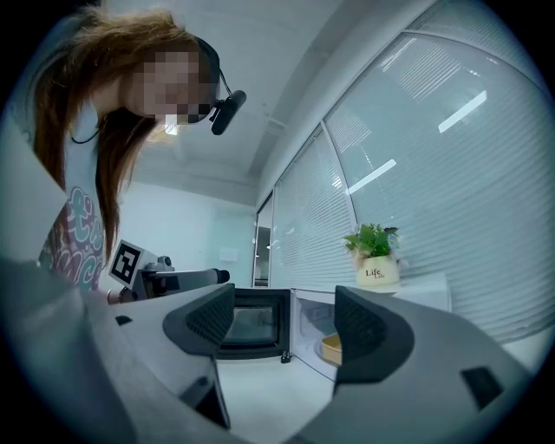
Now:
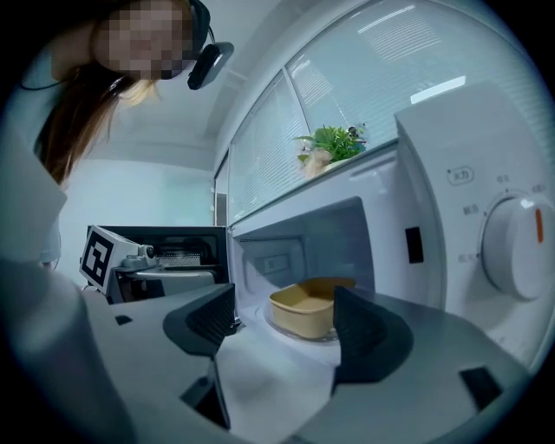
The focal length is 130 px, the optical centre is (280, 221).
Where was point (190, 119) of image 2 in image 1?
[236, 158]
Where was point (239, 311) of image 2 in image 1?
[294, 347]
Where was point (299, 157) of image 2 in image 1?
[347, 246]
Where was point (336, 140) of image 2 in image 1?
[375, 241]
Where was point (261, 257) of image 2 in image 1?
[311, 309]
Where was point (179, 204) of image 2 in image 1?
[224, 234]
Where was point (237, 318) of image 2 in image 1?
[291, 351]
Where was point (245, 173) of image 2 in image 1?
[290, 219]
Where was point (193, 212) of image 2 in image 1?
[236, 242]
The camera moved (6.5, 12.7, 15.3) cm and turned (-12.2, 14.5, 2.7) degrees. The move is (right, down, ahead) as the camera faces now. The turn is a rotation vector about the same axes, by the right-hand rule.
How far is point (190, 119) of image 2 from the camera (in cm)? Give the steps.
Match in image 1: (236, 158)
Lens distortion: too large to triangulate
Depth by eye ≈ 177.6 cm
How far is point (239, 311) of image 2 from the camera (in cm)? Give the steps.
Match in image 1: (294, 347)
Lens distortion: too large to triangulate
Depth by eye ≈ 27.0 cm
